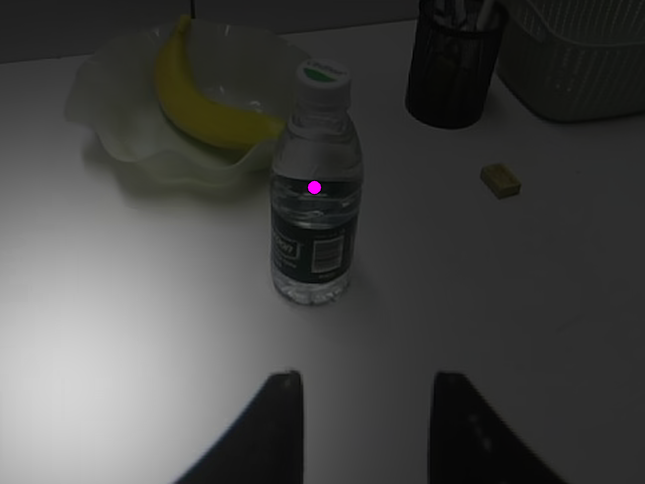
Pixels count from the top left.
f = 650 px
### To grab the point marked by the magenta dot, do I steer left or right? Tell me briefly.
Left.

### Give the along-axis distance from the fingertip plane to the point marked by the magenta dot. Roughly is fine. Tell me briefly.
28 centimetres along the approach axis.

